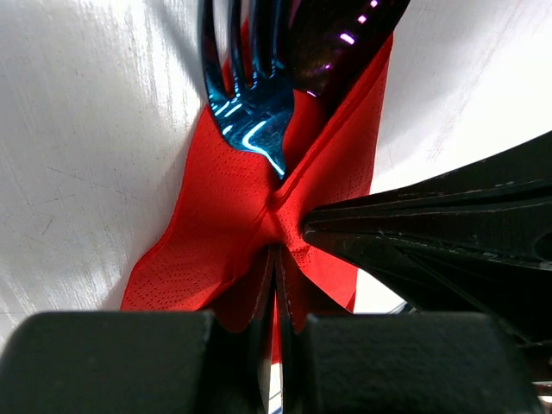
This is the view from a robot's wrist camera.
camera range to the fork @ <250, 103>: 4 inches
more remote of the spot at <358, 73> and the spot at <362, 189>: the spot at <362, 189>
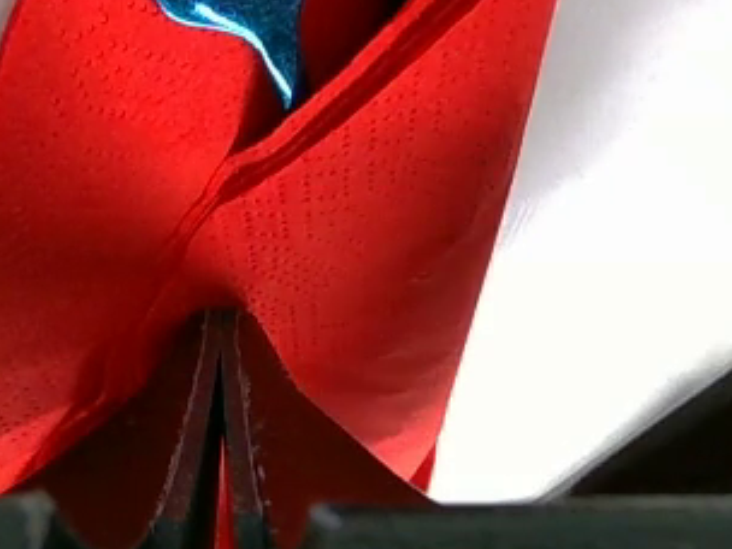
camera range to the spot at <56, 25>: 4 inches
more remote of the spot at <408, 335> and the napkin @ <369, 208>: the spot at <408, 335>
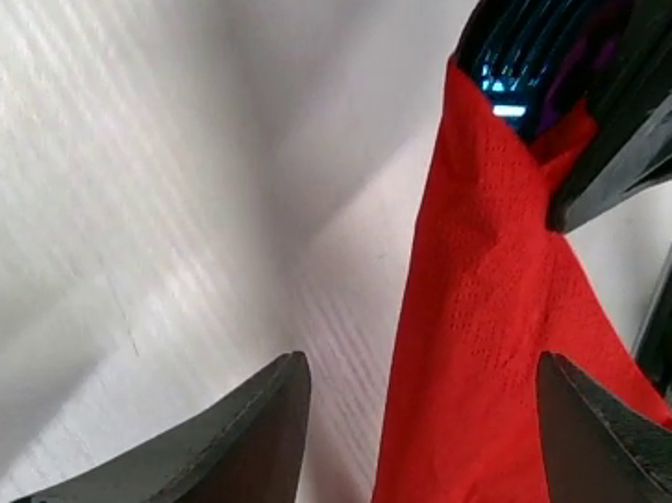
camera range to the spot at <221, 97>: 7 inches
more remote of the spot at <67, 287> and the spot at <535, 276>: the spot at <535, 276>
